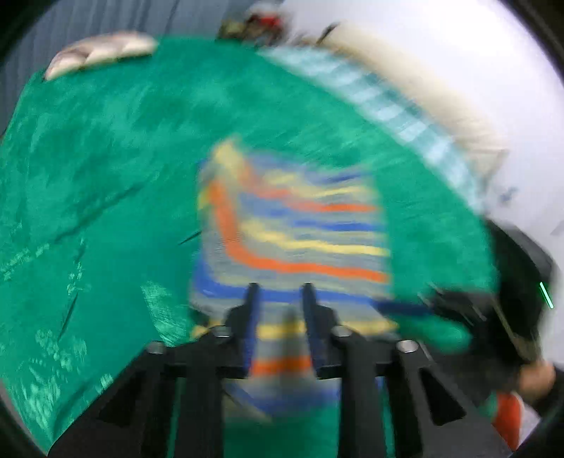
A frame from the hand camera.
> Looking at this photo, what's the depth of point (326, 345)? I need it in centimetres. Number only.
7.6
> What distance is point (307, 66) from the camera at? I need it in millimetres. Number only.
1197
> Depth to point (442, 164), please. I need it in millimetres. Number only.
874
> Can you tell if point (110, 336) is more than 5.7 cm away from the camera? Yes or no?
yes
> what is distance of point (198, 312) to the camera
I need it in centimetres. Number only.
14.2
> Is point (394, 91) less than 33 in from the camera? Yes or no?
no
